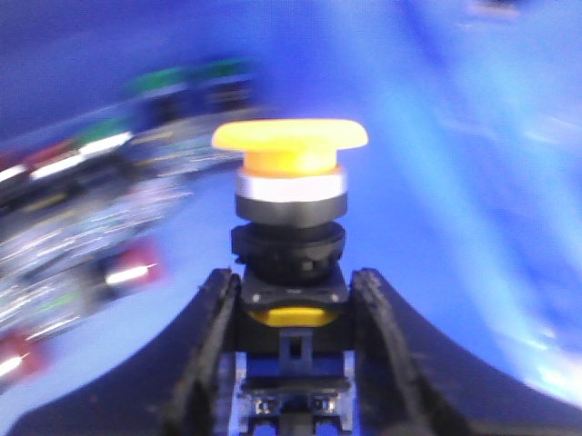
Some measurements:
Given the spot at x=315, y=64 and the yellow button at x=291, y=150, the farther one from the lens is the spot at x=315, y=64.
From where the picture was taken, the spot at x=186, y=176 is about 0.310 m away.
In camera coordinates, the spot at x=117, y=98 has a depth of 0.291 m.
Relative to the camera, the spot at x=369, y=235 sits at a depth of 0.271 m.
